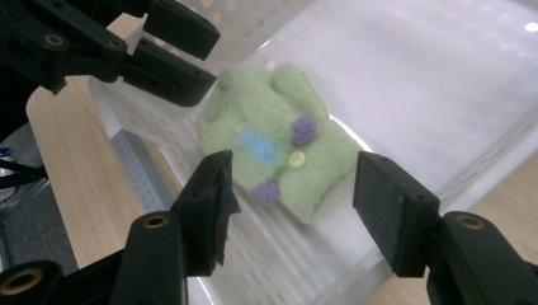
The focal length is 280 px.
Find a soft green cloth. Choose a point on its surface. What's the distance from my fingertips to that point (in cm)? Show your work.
Where the fingertips would meet: at (290, 168), depth ≈ 11.2 cm
Soft green cloth: at (262, 99), depth ≈ 16.7 cm
Forward = object depth − fingertip depth = 16.7 − 11.2 = 5.5 cm
Right of the fingertips ≈ -1.3 cm
Down from the fingertips ≈ -3.8 cm
Total distance = √(forward² + right² + down²) = √(5.5² + (-1.3)² + (-3.8)²) = 6.8 cm
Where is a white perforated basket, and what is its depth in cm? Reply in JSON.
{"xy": [420, 66], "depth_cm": 20.4}
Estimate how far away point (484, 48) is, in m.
0.193
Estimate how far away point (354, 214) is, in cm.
18.4
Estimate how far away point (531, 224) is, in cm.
15.3
